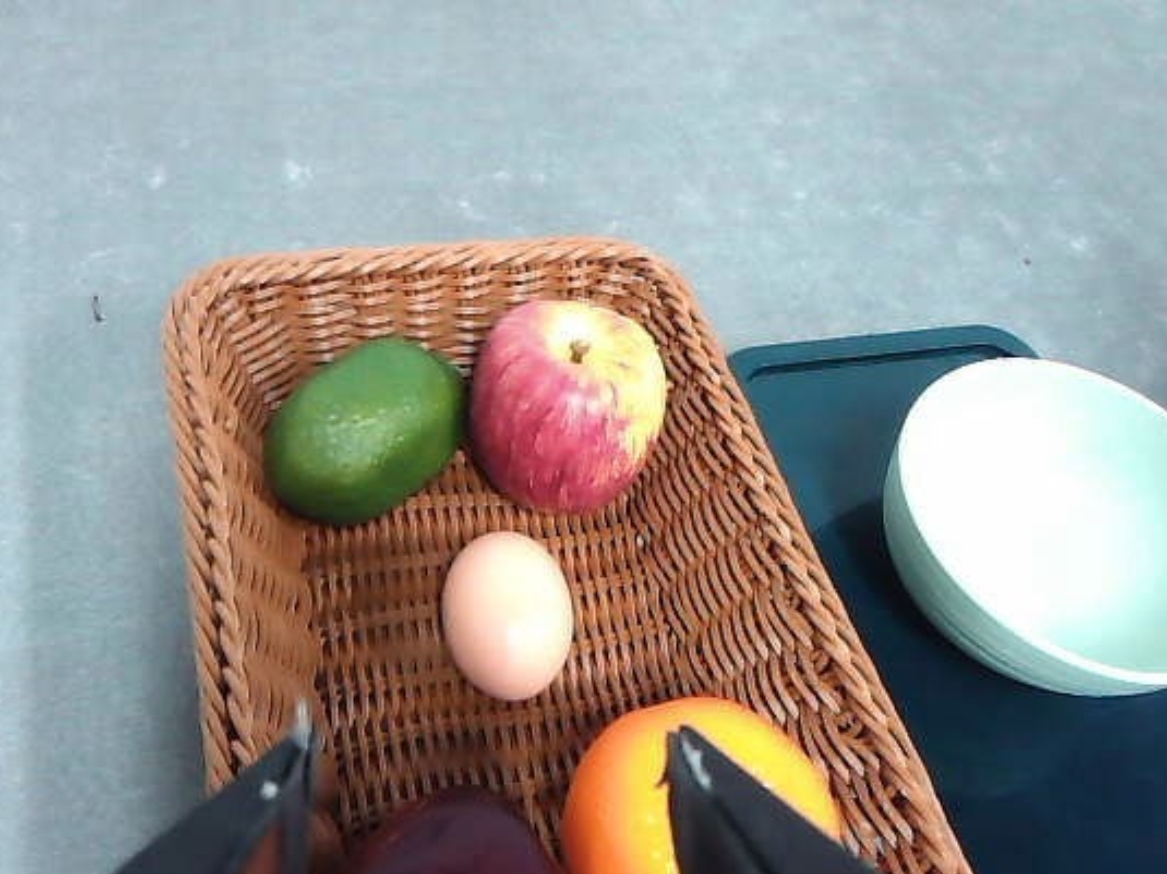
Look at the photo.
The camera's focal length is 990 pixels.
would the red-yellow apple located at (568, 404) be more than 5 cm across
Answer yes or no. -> yes
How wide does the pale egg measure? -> roughly 4.2 cm
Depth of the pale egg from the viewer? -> roughly 31.7 cm
